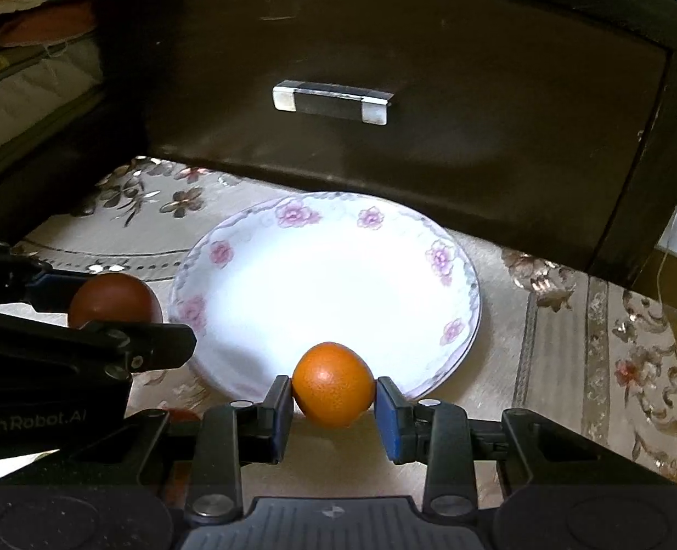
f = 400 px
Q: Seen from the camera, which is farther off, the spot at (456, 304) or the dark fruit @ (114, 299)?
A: spot at (456, 304)
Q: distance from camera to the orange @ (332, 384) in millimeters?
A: 127
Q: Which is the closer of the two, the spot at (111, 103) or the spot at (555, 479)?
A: spot at (555, 479)
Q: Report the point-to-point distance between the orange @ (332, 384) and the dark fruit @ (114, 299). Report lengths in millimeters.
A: 91
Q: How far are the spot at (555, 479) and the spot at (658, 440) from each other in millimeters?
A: 203
